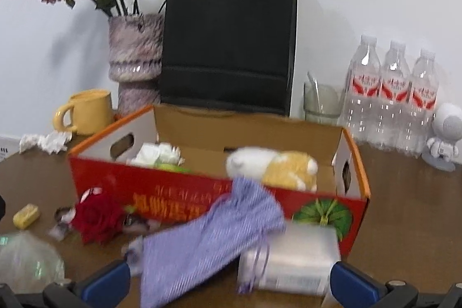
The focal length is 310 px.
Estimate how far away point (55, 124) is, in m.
0.53
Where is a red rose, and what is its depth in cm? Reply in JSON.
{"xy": [98, 220], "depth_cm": 29.1}
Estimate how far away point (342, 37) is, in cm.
54.8
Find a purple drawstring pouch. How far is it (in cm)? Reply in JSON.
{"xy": [181, 257], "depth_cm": 26.4}
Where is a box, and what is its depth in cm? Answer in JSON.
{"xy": [163, 195], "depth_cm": 31.4}
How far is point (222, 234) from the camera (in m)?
0.25
